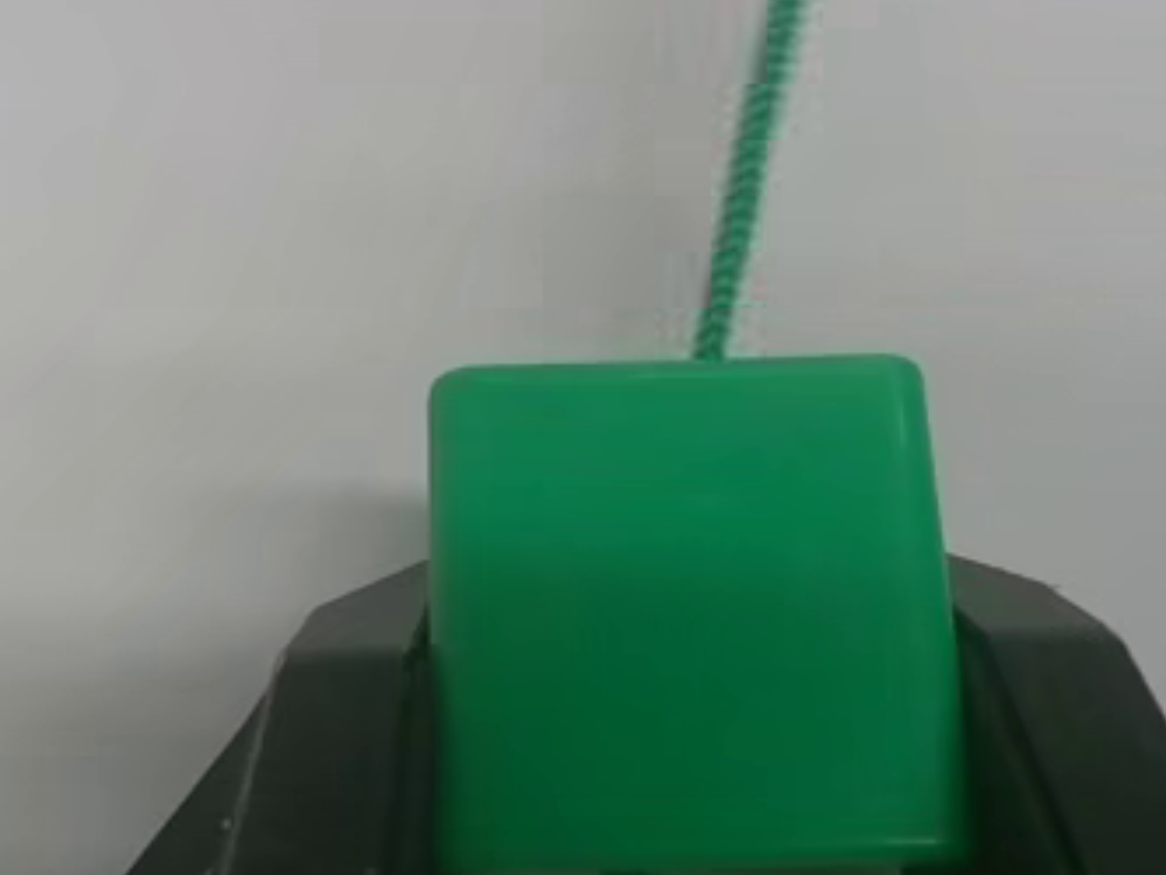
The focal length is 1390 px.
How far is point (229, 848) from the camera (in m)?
0.066
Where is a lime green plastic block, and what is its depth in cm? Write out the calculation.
Location: (695, 624)
Edges: (431, 626), (949, 610)
Apparent span = sqrt((949 - 431)^2 + (626 - 610)^2) = 518 px
Physical span ≈ 2.8 cm
Depth = focal length * physical span / apparent span = 1390 * 2.8 / 518 = 7.5 cm
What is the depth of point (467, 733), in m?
0.075
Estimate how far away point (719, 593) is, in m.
0.075
